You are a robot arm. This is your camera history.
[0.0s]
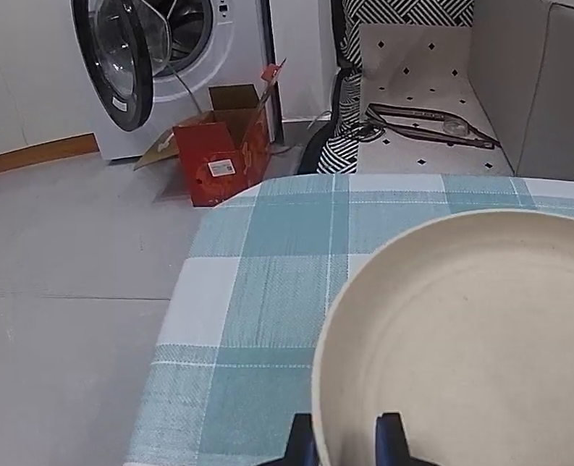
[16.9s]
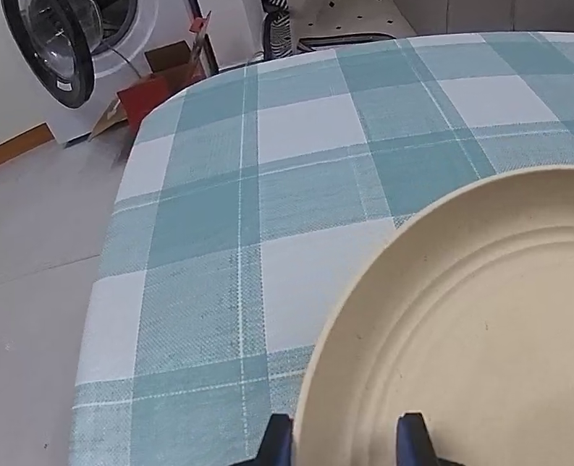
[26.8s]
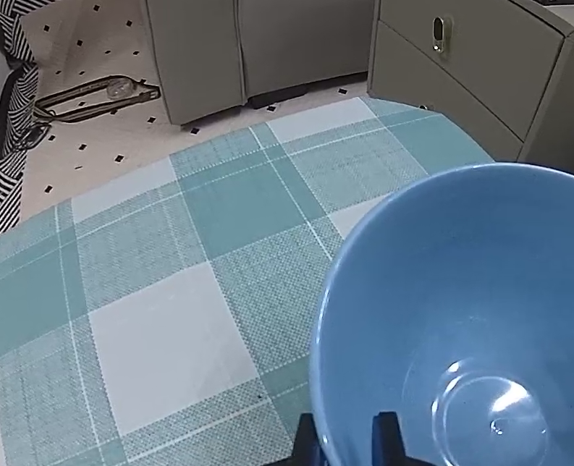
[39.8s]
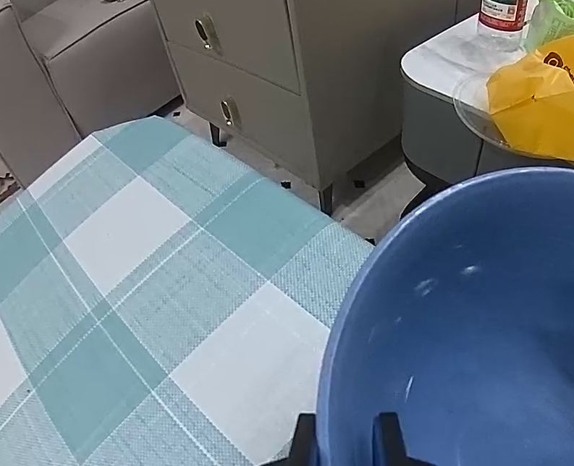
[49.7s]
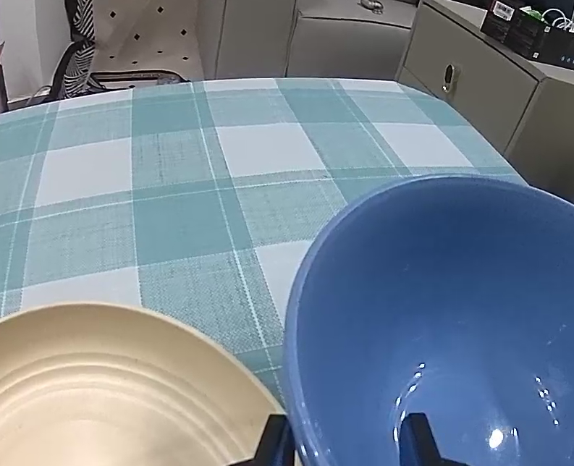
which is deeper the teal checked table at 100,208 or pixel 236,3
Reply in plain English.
Pixel 236,3 is farther.
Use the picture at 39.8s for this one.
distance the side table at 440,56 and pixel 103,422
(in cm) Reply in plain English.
approx 56.1 cm
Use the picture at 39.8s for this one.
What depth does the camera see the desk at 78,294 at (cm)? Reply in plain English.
27.2 cm, roughly.
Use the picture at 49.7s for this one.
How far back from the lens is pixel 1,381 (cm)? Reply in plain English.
Depth: 16.4 cm.
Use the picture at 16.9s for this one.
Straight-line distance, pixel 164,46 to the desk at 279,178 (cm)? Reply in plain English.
About 111.7 cm.
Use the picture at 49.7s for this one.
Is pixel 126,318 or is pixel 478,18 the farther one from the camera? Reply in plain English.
The farther one is pixel 478,18.
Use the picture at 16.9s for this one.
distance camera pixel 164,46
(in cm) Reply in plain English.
Around 121.1 cm.
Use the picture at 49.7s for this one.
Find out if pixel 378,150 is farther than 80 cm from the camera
No
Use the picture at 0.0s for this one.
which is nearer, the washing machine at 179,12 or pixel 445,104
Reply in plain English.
The washing machine at 179,12 sits closer.
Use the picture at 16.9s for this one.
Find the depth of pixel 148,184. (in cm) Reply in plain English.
It's roughly 32.9 cm from the lens.
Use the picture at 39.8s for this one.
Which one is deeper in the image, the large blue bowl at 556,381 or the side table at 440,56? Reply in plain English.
It would be the side table.
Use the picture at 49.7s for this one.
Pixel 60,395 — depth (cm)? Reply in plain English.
It's about 17.4 cm away.
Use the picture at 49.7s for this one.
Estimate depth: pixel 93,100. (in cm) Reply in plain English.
Roughly 40.8 cm from the viewpoint.
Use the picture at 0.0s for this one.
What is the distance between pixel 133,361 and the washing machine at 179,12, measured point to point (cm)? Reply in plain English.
Somewhere around 90.6 cm.
